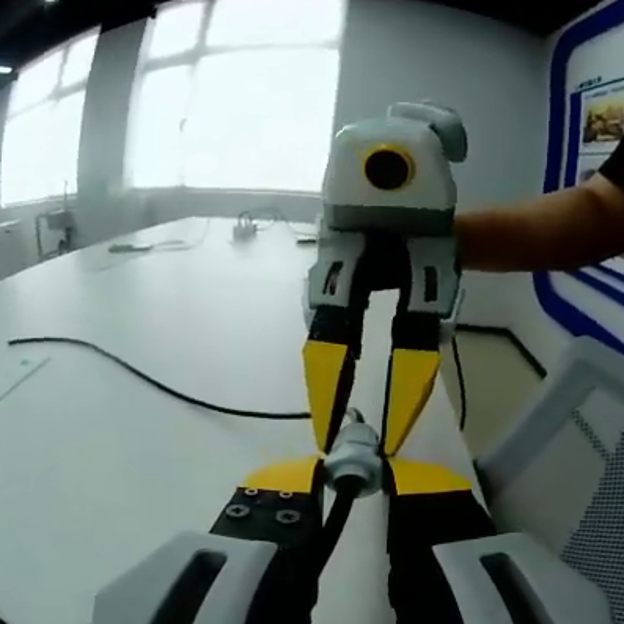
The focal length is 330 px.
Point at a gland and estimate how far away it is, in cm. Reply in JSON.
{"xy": [354, 466], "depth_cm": 10.5}
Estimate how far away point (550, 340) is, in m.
1.97
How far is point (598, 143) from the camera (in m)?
1.35
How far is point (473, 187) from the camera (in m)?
2.14
